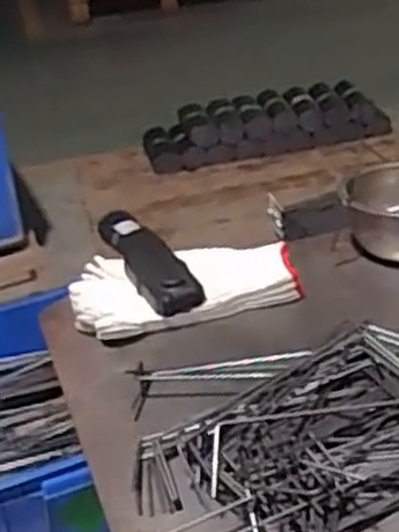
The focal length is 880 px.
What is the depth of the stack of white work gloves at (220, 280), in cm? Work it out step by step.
Endpoints: (69, 301), (301, 285)
Real size ≈ 23.4 cm
Size in the image = sqrt((301 - 69)^2 + (301 - 285)^2) = 233 px
Depth = focal length * real size / size in the image = 880 * 23.4 / 233 = 88.4 cm
